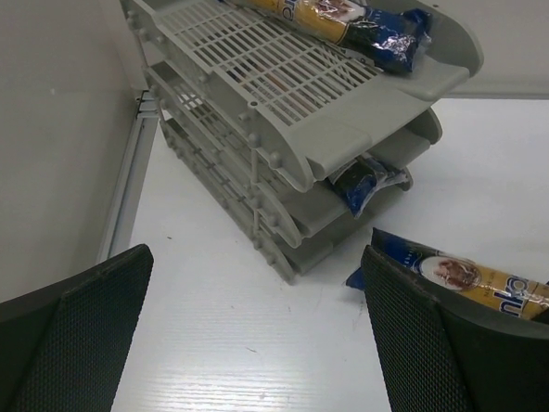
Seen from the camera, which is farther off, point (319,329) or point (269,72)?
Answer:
Point (319,329)
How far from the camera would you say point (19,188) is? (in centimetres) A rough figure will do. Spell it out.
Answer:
Thirty-nine centimetres
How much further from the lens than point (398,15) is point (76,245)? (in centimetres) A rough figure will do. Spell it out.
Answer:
Eleven centimetres
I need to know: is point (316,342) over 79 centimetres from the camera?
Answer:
No
